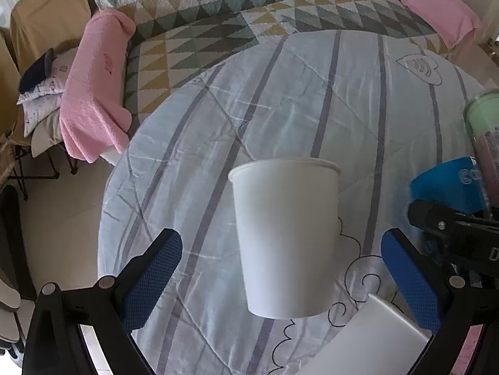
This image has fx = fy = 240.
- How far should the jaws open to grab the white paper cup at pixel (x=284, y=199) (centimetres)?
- It's about 5.7 cm across.
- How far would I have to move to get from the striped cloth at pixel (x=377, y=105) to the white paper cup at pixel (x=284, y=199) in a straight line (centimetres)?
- I get 16.4 cm.
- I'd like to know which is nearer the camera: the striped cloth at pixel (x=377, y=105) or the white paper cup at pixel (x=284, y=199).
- The white paper cup is nearer.
